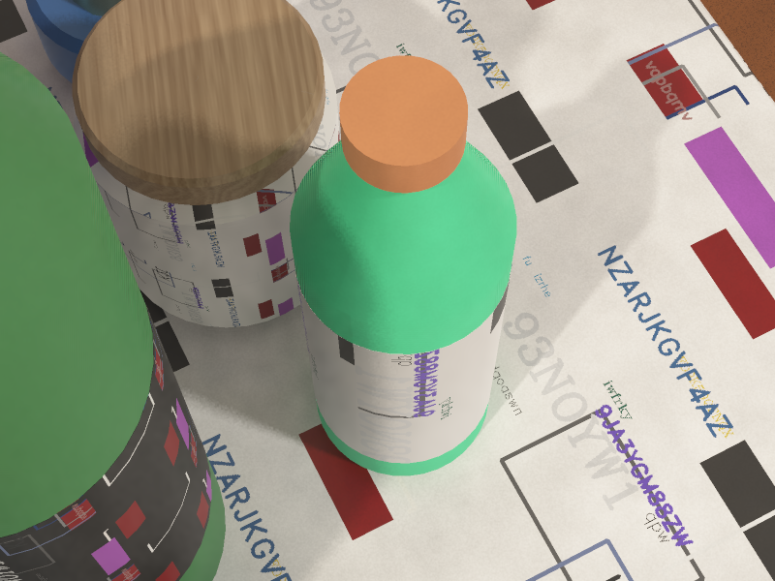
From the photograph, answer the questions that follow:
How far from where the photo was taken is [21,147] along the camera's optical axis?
25.7cm

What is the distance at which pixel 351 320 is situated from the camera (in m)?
0.373

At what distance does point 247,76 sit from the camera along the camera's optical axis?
432 millimetres

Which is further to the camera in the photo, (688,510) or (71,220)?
(688,510)

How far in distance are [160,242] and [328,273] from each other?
10.1 cm

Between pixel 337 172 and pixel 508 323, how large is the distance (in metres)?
0.174

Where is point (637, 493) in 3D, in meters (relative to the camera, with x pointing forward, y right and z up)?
(0.486, 0.086, -0.070)

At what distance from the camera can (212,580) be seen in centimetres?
47.5

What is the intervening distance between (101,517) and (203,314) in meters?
0.158

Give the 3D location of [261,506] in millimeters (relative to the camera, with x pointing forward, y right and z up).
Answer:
(485, -43, -74)

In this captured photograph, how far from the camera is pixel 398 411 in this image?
428mm

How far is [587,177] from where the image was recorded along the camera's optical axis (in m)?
0.537

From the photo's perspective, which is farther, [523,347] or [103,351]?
[523,347]

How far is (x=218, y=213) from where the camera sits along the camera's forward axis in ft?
1.418

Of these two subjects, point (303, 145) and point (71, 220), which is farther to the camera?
point (303, 145)

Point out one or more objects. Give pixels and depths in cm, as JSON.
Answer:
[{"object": "jar", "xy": [205, 146], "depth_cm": 42.2}]

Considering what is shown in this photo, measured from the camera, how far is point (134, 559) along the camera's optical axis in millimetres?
387

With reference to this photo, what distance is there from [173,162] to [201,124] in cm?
1.5
